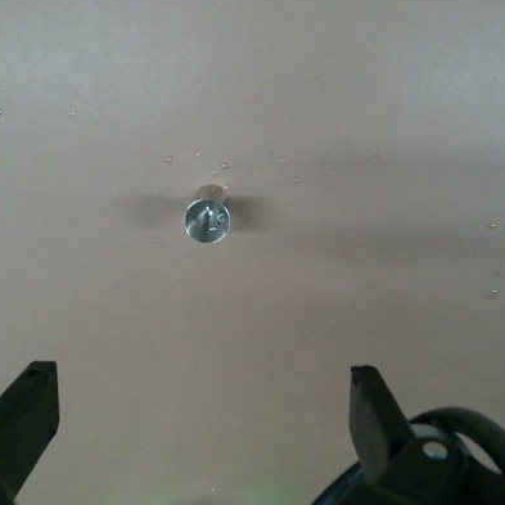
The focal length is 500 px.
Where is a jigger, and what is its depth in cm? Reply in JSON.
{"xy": [207, 220], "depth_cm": 52.3}
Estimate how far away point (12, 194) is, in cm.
63.0
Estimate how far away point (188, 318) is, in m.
0.662
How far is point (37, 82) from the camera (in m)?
0.604
